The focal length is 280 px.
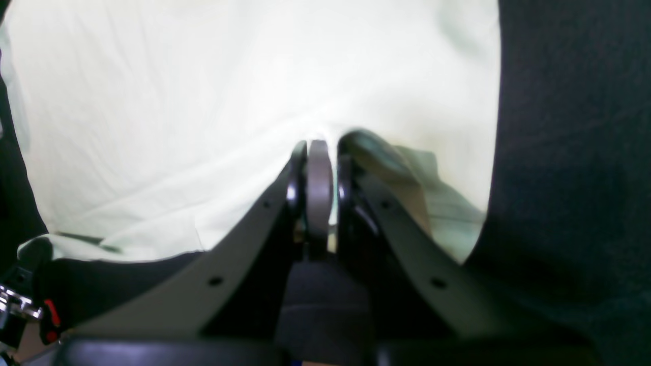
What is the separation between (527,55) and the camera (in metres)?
0.133

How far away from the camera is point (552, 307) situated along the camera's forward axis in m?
0.152

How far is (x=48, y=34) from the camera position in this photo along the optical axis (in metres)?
0.315

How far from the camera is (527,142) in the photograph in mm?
141

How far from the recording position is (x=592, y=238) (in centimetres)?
13.8

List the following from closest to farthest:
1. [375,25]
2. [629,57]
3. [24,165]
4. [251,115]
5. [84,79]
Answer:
[629,57], [375,25], [251,115], [84,79], [24,165]

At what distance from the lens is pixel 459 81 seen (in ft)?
0.477

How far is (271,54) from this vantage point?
0.196 metres

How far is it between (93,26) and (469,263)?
390 millimetres

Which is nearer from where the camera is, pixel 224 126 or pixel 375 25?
pixel 375 25

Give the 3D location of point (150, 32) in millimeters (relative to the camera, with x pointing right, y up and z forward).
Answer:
(-152, 132, 241)

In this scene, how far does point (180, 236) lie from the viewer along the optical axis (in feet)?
0.967

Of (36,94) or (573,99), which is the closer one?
(573,99)

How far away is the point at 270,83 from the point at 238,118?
0.042m

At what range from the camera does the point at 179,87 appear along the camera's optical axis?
24.2cm

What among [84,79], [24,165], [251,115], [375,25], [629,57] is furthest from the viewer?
[24,165]

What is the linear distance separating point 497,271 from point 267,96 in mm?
187

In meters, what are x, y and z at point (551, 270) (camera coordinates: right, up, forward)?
(0.122, -0.047, 0.149)

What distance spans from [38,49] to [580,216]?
0.546 m

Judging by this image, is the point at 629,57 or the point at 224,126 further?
the point at 224,126

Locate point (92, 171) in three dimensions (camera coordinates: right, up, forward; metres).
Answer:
(-0.286, 0.015, 0.341)

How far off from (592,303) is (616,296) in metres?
0.011

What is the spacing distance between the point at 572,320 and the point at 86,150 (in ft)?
1.582
